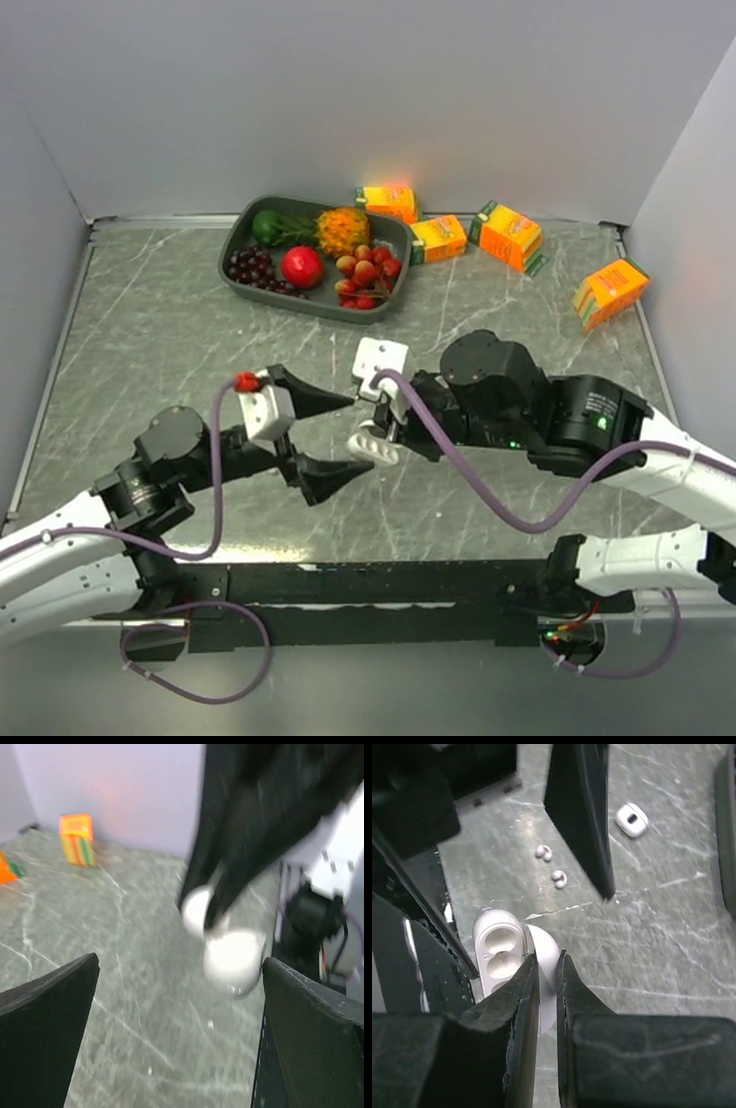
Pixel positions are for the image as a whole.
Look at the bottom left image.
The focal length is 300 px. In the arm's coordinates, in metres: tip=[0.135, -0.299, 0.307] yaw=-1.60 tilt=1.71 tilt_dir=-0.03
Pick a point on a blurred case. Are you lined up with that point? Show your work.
Blurred case: pixel (234, 960)
Where the gripper would land if lowered straight down: (179, 962)
Error right in the image ≈ 0.022 m
Error up in the image ≈ -0.021 m
Image right, in the arm's axes = (cos(yaw), sin(yaw)) = (cos(-1.60), sin(-1.60)) = (-0.029, -1.000)
Image up, in the arm's axes = (-sin(yaw), cos(yaw)) = (1.000, -0.029)
Move = error right · image right + error up · image up = 0.022 · (-0.029, -1.000) + (-0.021) · (1.000, -0.029) = (-0.022, -0.021) m
Goal = tip + move = (0.135, -0.299) + (-0.022, -0.021) = (0.113, -0.320) m
Length of the move = √((-0.022)² + (-0.021)²) = 0.030 m
Lined up (within 0.02 m)? 0.030 ≥ 0.02, so no
